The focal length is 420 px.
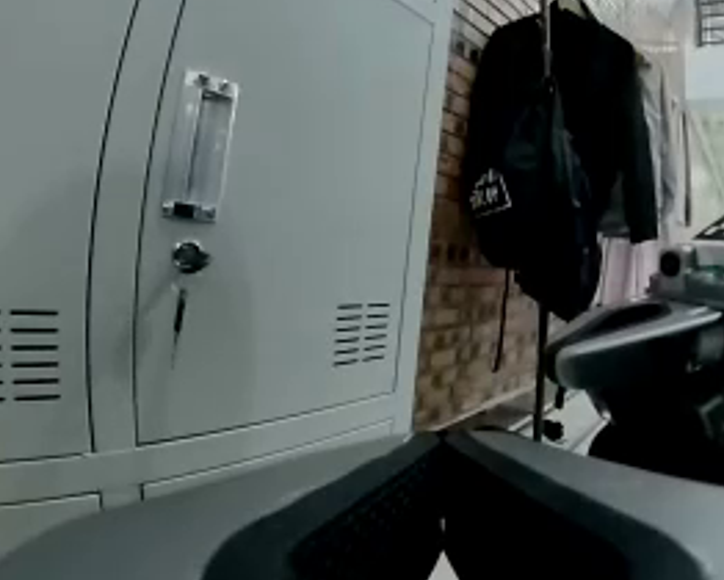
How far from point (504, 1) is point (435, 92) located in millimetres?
1177

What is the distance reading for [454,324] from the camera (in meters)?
1.31

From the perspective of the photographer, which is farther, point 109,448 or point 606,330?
point 109,448

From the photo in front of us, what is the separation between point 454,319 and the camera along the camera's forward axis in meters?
1.30

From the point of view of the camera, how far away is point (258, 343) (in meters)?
0.35

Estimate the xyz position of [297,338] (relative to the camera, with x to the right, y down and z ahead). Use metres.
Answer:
(-0.058, 0.043, 0.377)

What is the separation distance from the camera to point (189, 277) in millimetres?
310

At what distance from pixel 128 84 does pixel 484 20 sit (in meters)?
1.30

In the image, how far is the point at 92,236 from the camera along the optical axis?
0.27 metres

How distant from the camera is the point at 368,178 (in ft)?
1.32

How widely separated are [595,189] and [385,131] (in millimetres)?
799

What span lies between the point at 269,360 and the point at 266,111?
206 millimetres

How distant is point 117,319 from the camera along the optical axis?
28.3 cm

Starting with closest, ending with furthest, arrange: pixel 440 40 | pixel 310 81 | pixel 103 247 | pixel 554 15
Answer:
pixel 103 247 → pixel 310 81 → pixel 440 40 → pixel 554 15

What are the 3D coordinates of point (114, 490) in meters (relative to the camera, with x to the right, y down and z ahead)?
(-0.187, 0.149, 0.291)

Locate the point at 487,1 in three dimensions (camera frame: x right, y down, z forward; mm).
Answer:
(386, -974, 1156)

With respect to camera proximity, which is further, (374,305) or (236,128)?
(374,305)

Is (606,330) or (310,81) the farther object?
(310,81)

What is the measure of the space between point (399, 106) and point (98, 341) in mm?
341

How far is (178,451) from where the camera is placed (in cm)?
32.0

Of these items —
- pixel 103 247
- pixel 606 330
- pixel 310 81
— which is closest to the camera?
pixel 606 330

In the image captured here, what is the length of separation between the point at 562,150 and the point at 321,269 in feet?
2.60

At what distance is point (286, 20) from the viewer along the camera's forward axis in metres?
0.32
